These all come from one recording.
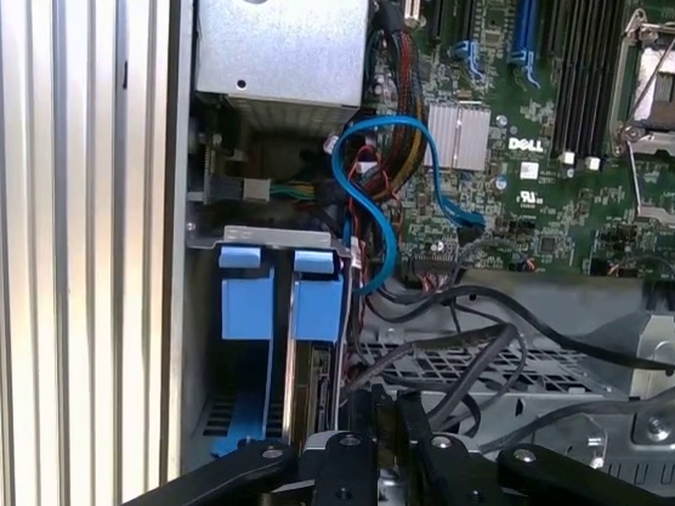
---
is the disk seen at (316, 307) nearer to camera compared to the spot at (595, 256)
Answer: yes
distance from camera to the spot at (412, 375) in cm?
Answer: 30.2 centimeters
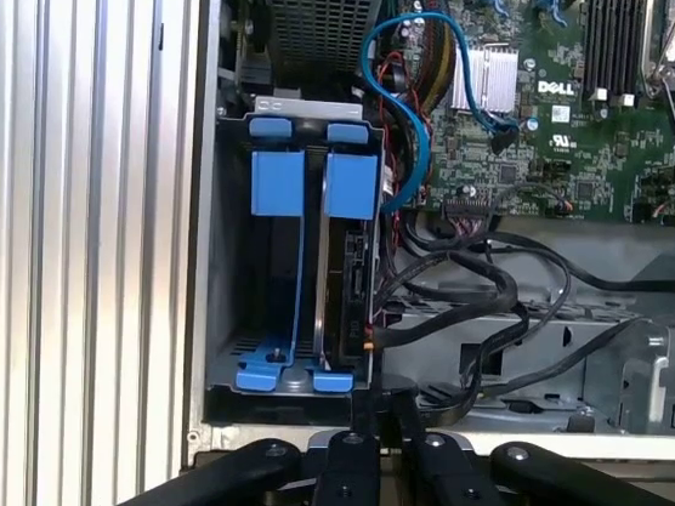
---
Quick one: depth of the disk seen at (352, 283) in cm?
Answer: 20.7 centimeters
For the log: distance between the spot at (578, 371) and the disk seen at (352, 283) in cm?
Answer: 15.1 centimeters
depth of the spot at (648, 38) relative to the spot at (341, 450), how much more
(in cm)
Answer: 23.7 centimeters
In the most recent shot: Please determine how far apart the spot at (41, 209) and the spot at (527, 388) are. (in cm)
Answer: 33.7 centimeters
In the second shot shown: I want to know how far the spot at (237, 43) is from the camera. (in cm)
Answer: 21.5 centimeters
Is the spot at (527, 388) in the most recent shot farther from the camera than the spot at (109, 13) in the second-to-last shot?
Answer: no
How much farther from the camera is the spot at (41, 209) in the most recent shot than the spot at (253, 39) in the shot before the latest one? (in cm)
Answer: 15.6 centimeters
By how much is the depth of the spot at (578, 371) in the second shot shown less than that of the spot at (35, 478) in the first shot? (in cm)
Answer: 8.2 centimeters
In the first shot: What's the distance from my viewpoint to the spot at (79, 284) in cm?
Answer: 33.5 centimeters
